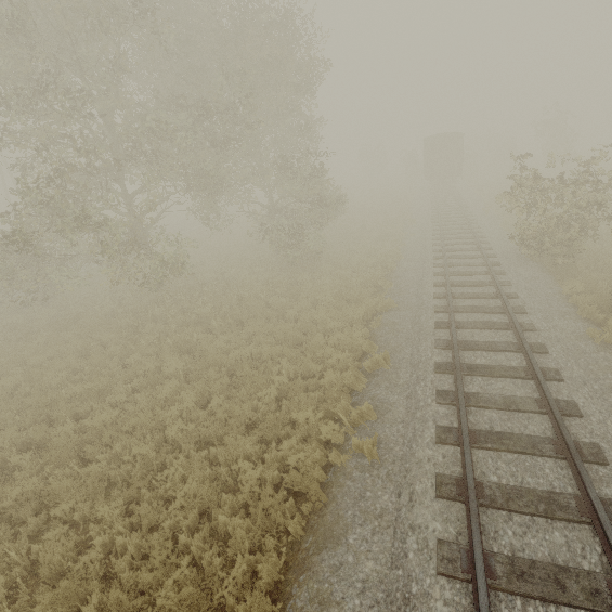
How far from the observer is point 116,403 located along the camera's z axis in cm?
944

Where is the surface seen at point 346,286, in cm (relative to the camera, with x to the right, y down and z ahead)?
(169, -83, 1427)

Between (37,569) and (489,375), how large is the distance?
8887mm

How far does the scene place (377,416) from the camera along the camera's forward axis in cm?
707

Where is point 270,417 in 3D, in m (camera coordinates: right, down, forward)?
(-0.72, 2.30, 7.28)

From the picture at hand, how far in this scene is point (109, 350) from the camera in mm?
11995

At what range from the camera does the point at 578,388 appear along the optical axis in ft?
22.1

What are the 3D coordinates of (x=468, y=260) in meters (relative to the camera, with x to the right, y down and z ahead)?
(6.79, -1.91, 14.14)

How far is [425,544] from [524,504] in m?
1.55

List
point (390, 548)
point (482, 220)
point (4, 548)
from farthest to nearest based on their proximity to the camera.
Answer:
point (482, 220)
point (4, 548)
point (390, 548)

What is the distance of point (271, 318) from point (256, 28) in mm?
12148

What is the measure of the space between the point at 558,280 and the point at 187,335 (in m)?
13.4

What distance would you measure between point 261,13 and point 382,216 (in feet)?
50.8

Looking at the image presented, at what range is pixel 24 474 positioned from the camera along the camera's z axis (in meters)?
7.43

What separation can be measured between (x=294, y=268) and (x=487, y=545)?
13241 millimetres

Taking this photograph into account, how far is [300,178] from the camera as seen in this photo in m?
15.7

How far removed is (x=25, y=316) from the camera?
1617 cm

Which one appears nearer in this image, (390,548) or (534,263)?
(390,548)

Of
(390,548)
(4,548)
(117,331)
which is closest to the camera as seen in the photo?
(390,548)

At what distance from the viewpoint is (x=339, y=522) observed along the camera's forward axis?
17.2 feet

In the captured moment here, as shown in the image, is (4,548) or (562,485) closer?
(562,485)

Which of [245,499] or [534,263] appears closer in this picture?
[245,499]

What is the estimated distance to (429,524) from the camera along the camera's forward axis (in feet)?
15.8
